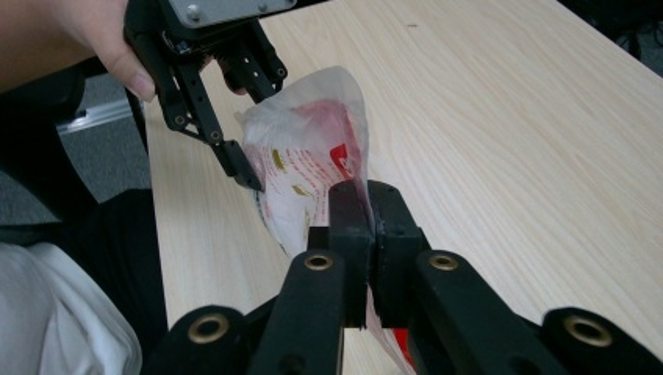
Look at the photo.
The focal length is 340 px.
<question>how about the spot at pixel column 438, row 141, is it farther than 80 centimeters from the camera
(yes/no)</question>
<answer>no</answer>
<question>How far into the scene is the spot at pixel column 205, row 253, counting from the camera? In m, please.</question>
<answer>I'd say 0.317 meters.</answer>
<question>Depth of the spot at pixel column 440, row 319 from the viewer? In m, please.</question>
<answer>The camera is 0.059 meters from the spot at pixel column 440, row 319.</answer>
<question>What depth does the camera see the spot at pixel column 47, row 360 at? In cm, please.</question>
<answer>Roughly 28.0 centimeters from the viewpoint.</answer>
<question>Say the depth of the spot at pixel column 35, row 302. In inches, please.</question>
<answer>Depth: 11.4 inches.</answer>
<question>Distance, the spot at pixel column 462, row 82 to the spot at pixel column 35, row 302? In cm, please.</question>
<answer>Best guess: 49.0 centimeters.</answer>
